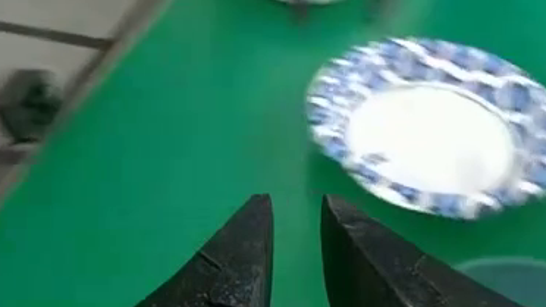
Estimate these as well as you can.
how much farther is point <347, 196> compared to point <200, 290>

0.297 m.

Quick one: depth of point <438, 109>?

0.411 m.

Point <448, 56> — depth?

0.414 m.

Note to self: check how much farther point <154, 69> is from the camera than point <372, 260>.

0.399 m.

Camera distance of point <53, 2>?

2.345 m.

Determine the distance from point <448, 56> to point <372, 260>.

0.379 m.

